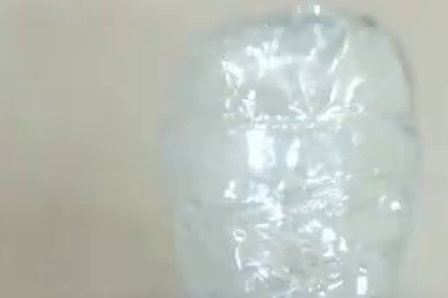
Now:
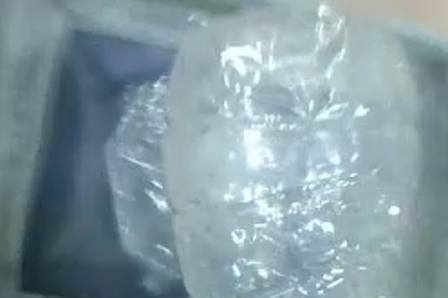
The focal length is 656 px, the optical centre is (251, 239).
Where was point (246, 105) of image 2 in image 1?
moved
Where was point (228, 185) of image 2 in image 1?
moved
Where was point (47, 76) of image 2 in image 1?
out of view
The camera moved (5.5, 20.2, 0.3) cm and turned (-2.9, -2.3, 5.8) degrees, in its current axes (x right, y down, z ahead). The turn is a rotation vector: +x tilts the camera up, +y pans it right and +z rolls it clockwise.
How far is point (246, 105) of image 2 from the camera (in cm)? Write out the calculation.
Same point in image 1: it moved, so can't triangulate
Estimated depth ≈ 10.3 cm
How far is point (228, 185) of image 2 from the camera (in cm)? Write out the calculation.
Same point in image 1: it moved, so can't triangulate
Estimated depth ≈ 10.4 cm
